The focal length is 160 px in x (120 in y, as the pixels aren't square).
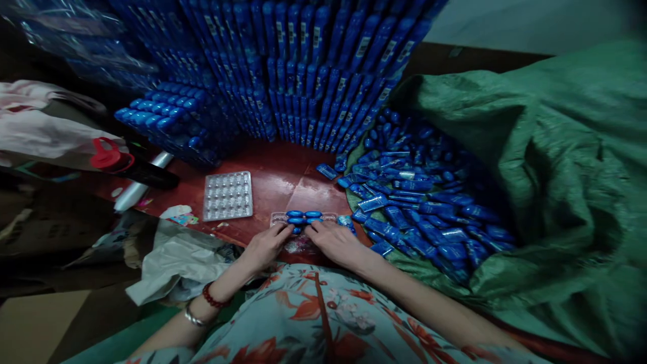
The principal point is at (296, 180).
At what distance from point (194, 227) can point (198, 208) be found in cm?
6.2

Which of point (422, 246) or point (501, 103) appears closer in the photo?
point (501, 103)

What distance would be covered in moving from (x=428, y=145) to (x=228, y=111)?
0.569m

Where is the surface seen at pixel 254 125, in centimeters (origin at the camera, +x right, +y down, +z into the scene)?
(-12.5, -21.6, 47.2)

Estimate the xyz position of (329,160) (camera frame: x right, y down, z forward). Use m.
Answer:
(0.104, -0.085, 0.496)

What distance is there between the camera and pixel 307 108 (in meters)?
0.360

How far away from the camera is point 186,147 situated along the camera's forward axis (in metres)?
0.372

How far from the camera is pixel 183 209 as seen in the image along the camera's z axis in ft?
1.414

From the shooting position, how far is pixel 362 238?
37.7 centimetres

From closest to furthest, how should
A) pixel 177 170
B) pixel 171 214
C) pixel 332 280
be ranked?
pixel 332 280
pixel 171 214
pixel 177 170

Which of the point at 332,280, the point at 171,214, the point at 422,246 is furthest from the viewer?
the point at 171,214

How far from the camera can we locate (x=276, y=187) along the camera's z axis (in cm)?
45.8

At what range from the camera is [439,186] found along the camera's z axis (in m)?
0.433

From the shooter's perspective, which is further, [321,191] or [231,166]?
[231,166]

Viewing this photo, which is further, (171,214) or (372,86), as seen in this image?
(171,214)

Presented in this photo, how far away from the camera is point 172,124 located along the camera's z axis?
306 mm

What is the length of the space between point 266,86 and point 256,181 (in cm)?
30.4

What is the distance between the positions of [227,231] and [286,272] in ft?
0.625

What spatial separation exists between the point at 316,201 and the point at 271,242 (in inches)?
7.87

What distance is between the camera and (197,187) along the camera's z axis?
0.470m

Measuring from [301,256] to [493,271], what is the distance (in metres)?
0.346

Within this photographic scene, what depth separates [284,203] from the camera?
1.432ft

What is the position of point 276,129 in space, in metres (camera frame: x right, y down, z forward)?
(-0.061, -0.209, 0.487)
